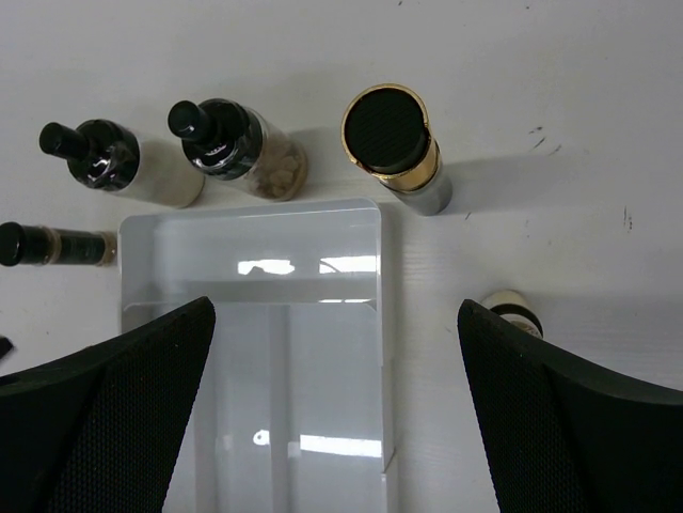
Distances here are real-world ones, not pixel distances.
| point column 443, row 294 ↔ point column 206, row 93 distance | 317 millimetres. |
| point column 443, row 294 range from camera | 355 millimetres. |
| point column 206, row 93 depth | 437 millimetres. |
